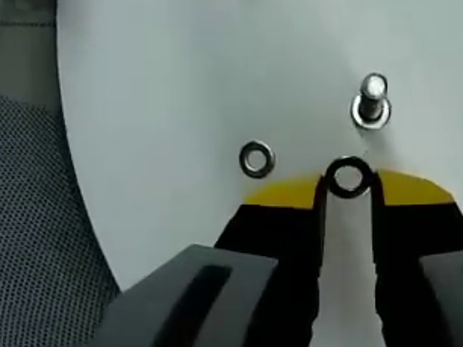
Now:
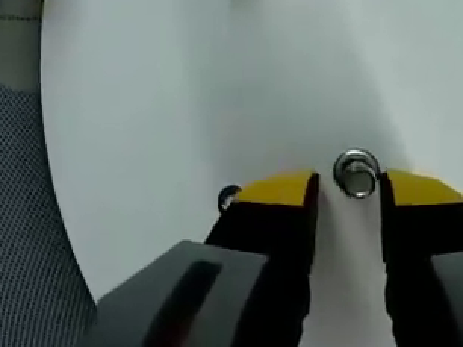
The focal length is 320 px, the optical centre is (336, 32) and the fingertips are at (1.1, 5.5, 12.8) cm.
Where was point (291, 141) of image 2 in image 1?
[300, 129]
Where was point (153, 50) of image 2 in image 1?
[170, 35]
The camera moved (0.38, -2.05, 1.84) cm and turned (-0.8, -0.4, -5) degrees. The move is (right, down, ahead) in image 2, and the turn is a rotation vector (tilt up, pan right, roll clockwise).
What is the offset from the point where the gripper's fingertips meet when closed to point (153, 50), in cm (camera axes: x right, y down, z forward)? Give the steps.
Same point in image 1: (170, 35)
Lens distortion: too large to triangulate
Estimated depth ≈ 16.6 cm
Right of the camera ≈ -10.8 cm
Down from the camera ≈ 1.1 cm
Offset = (right, down, depth) − fingertips = (-10.8, 1.1, 16.6) − (1.1, 5.5, 12.8) = (-11.9, -4.4, 3.8) cm
Is that point where the fingertips would close? no
